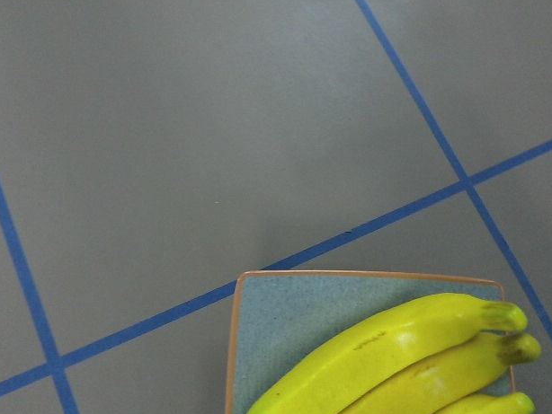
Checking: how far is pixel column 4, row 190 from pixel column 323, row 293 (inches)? 11.1 in
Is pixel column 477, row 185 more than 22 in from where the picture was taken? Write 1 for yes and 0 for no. 0
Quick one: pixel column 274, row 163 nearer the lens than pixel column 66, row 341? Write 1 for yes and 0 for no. 0
